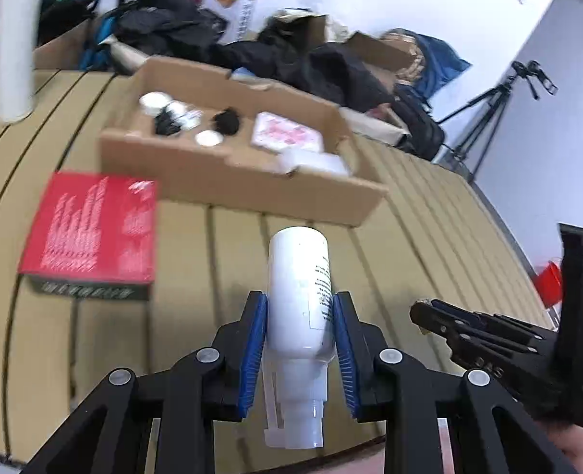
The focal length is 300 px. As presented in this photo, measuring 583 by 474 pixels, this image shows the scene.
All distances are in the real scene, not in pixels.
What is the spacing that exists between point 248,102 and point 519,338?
17.68 inches

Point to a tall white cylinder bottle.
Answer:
(15, 43)

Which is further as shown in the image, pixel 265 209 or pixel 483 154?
pixel 483 154

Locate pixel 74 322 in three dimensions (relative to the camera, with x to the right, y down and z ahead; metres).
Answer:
(-0.159, 0.064, 0.168)

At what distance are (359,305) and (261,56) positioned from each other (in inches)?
26.86

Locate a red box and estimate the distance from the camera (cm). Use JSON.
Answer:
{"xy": [92, 231], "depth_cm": 18.3}

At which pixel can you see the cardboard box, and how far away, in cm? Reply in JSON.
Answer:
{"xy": [253, 178], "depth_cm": 27.5}

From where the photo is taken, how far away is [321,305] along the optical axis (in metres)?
0.112

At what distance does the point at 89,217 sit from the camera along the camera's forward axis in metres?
0.187

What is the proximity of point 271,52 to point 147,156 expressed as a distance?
24.95 inches

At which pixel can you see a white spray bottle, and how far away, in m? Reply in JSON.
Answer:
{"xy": [299, 293], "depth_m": 0.111}

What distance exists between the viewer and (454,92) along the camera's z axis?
111.9 centimetres

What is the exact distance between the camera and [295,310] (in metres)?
0.107

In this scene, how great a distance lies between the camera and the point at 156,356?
0.184m

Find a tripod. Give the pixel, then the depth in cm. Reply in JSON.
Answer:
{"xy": [493, 111], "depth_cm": 98.9}

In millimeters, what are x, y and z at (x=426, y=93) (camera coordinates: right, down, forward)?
(511, -543, 946)

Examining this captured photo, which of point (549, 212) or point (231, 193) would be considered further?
point (549, 212)

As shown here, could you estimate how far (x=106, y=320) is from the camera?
0.598ft

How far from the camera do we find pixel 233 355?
0.080 metres

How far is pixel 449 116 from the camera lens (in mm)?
1096

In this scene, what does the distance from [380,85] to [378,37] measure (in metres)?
0.554

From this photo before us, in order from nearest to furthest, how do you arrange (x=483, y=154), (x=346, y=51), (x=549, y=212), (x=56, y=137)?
(x=56, y=137) < (x=346, y=51) < (x=483, y=154) < (x=549, y=212)
